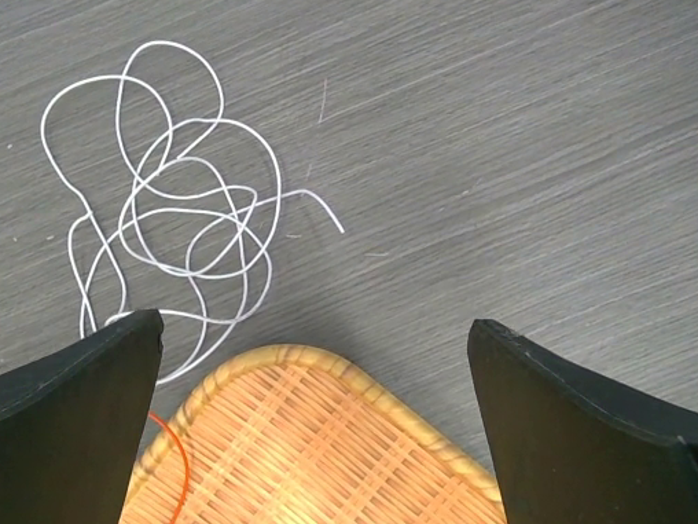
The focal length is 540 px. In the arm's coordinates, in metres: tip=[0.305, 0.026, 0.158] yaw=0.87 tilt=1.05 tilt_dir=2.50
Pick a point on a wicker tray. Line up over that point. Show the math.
Wicker tray: at (327, 491)
Where the gripper would land: (345, 348)
Offset right in the picture: about -0.009 m
Offset up in the picture: about -0.073 m
Picture right, in the arm's axes = (cos(yaw), sin(yaw)) = (cos(0.87), sin(0.87)) = (0.645, 0.764)
Picture up, in the arm's axes = (-sin(yaw), cos(yaw)) = (-0.764, 0.645)
Move = offset right * picture right + offset up * picture up = -0.009 * (0.645, 0.764) + (-0.073) * (-0.764, 0.645) = (0.050, -0.054) m
Target = tip + move = (0.305, 0.026) + (0.050, -0.054) = (0.355, -0.028) m
Length of the move = sqrt(0.050^2 + (-0.054)^2) = 0.074 m
Lined up already (within 0.02 m)? 0.074 >= 0.02, so no
